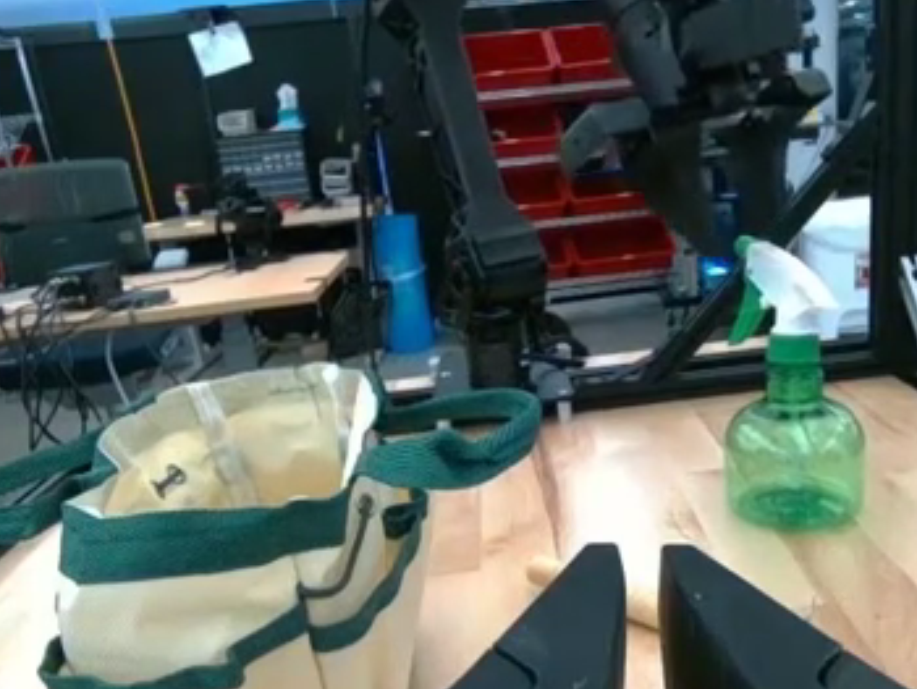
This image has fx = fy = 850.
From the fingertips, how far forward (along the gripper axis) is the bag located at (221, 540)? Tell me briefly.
Roughly 0.132 m.
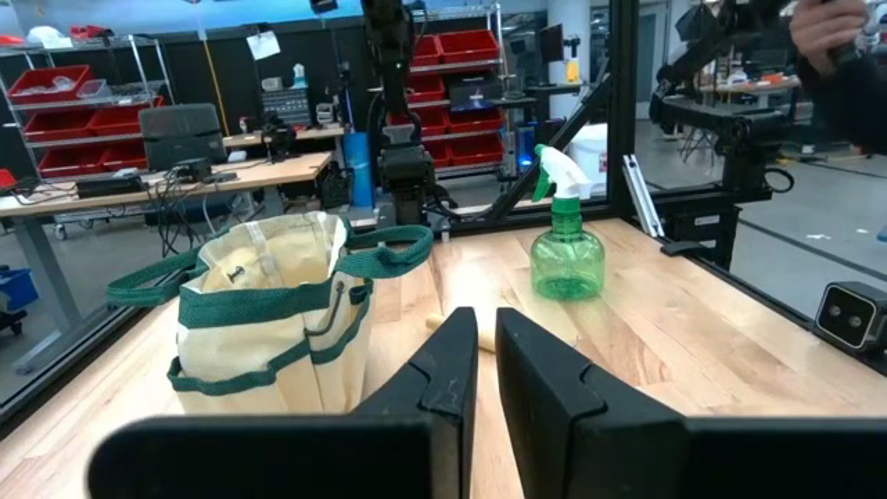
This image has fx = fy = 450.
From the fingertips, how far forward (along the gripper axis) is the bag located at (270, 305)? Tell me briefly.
Roughly 0.134 m.
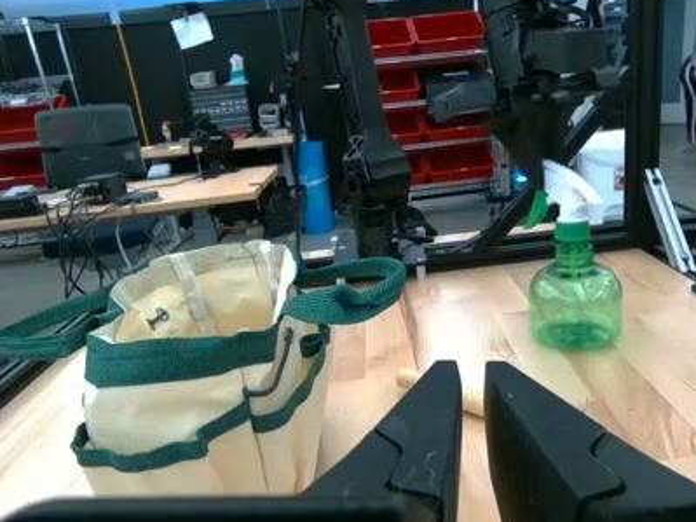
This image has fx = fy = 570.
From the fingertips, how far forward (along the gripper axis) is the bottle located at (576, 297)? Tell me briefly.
Roughly 0.370 m.
